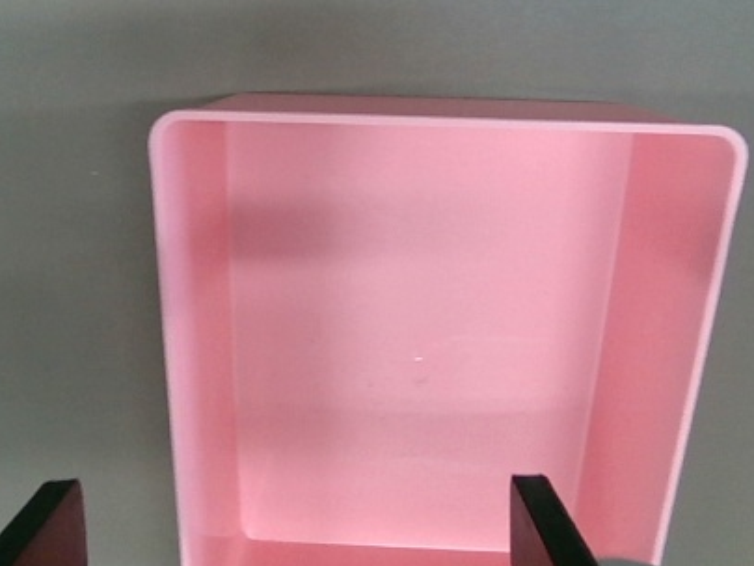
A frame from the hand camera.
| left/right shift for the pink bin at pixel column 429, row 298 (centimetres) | right: 6.2 |
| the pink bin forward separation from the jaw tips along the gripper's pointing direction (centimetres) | 25.4 |
